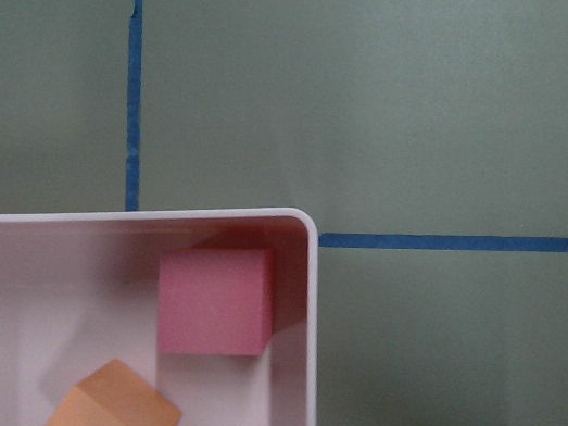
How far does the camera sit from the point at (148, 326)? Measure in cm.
Depth: 36.2 centimetres.
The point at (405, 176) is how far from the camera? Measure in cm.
34.9 centimetres.
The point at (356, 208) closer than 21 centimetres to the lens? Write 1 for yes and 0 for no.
0
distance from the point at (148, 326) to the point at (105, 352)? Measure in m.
Somewhere around 0.036 metres.
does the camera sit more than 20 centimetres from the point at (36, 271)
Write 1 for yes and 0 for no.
1
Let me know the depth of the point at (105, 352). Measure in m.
Looks like 0.365 metres.
